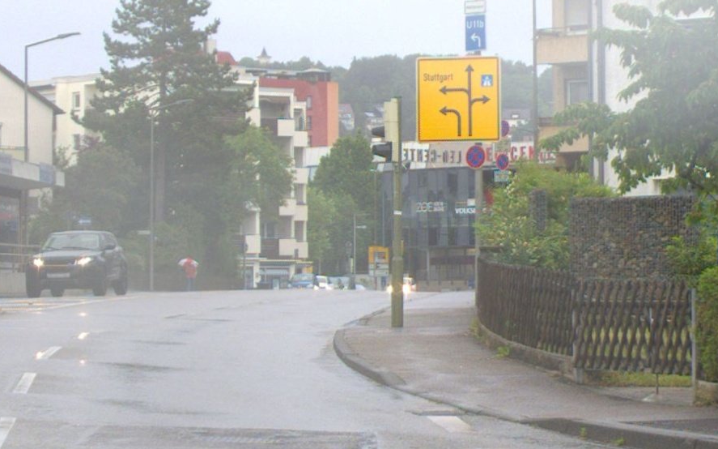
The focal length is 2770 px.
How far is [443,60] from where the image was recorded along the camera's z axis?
160 ft

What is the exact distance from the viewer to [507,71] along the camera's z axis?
1912 inches

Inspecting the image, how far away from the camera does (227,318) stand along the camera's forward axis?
1915 inches

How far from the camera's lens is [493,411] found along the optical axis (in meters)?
23.0

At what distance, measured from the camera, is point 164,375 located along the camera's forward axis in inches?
1028

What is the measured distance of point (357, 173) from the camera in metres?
48.7

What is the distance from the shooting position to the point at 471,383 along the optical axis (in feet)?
82.1

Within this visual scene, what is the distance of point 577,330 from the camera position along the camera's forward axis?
26456 mm
